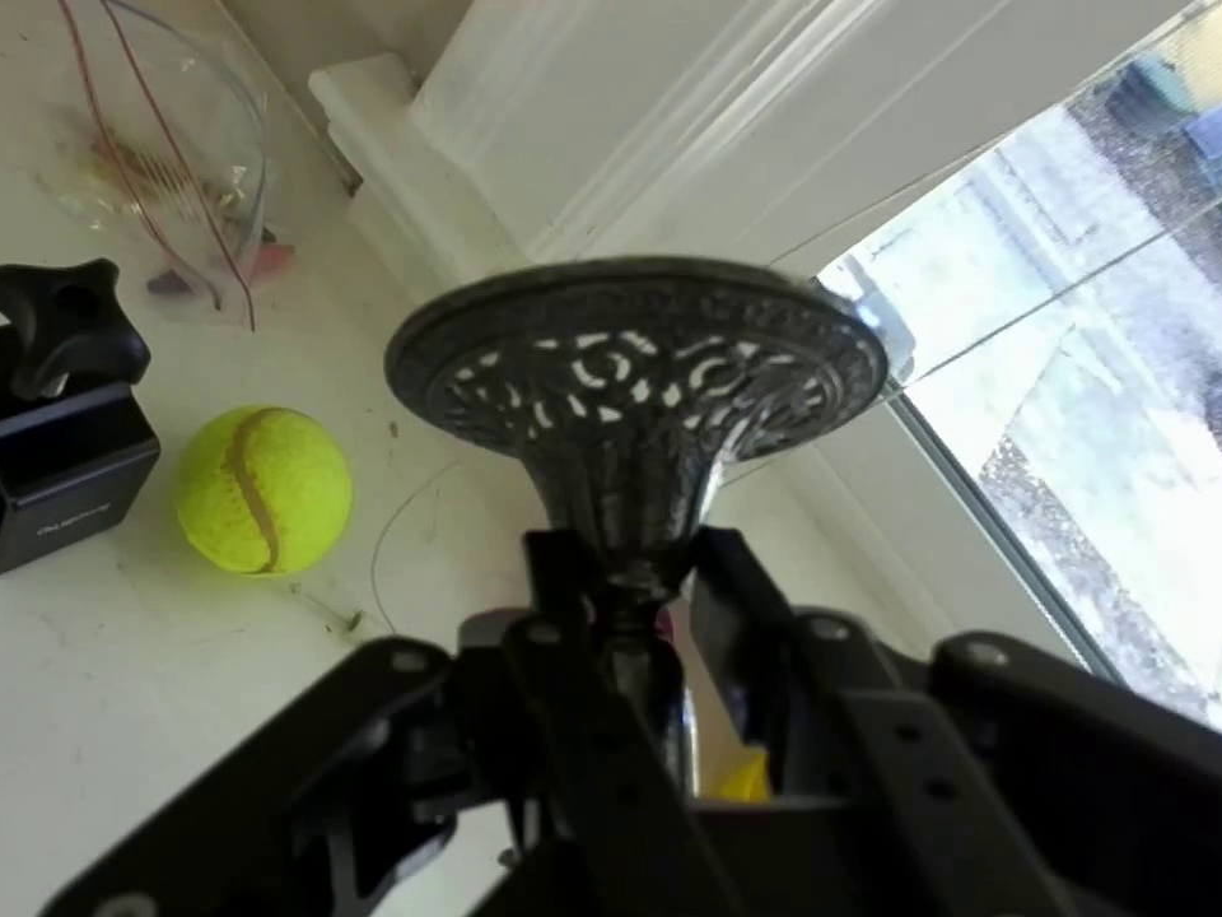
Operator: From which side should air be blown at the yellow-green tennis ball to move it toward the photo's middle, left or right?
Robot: left
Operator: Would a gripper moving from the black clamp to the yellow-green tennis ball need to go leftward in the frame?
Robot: no
